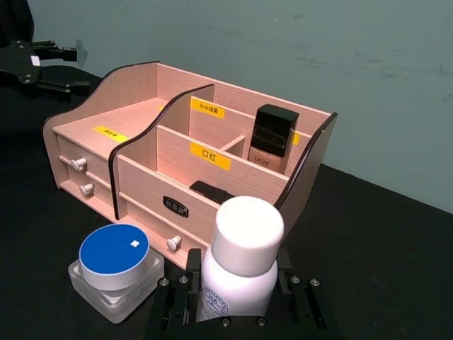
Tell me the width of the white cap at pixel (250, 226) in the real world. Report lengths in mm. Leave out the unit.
30
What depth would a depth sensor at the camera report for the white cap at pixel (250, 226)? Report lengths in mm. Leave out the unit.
129
